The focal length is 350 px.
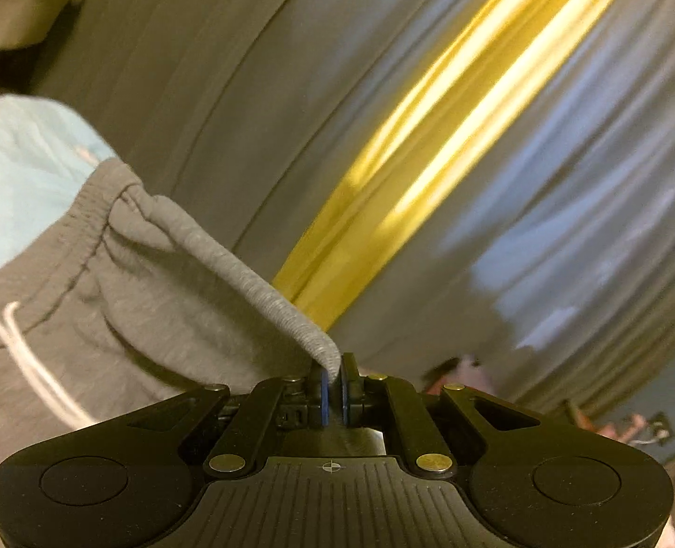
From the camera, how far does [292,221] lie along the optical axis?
3.346ft

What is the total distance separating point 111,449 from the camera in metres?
0.056

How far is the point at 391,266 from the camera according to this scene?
40.45 inches

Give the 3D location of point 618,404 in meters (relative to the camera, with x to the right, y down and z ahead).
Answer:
(1.293, 0.585, 1.144)

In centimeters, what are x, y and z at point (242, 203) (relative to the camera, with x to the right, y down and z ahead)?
(-26.8, -20.1, 95.6)

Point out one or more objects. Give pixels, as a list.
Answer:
- grey pants (109,295)
- pale blue bed sheet (5,187)

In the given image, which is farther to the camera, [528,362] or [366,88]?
[528,362]

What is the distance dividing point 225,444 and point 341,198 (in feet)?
3.177

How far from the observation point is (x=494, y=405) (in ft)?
0.269

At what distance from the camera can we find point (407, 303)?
1.072m

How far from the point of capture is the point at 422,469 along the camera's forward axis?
5.8cm

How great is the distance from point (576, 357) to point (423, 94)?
1.132 metres

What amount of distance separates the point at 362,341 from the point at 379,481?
3.573 feet

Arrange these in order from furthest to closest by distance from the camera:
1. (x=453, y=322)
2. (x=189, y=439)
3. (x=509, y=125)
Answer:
(x=453, y=322), (x=509, y=125), (x=189, y=439)

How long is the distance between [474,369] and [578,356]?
477 millimetres

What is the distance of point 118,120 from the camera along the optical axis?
845 mm

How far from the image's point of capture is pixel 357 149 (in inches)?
36.74

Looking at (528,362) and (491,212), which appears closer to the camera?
(491,212)
